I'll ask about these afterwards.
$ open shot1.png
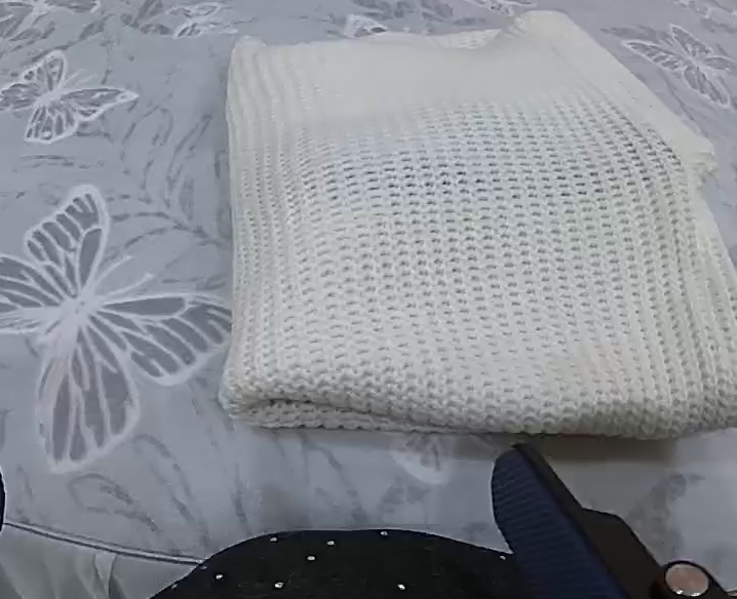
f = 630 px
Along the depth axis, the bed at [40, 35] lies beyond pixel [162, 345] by 17.7 centimetres.
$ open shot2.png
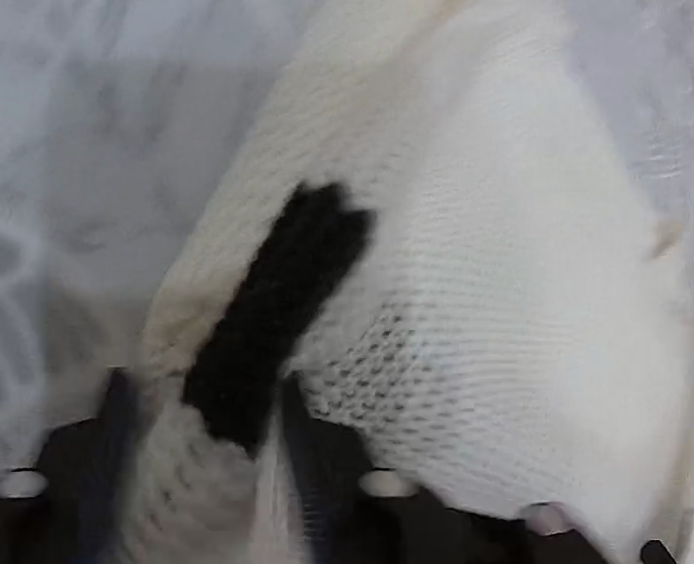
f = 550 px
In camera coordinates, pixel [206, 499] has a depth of 12.8 centimetres.
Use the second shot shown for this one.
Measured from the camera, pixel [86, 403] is 11.4 centimetres away.
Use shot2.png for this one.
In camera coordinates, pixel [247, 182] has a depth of 13.7 centimetres.
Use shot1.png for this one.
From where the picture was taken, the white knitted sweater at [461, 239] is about 24.8 centimetres away.
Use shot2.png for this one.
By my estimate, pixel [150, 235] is 12.4 centimetres from the camera.
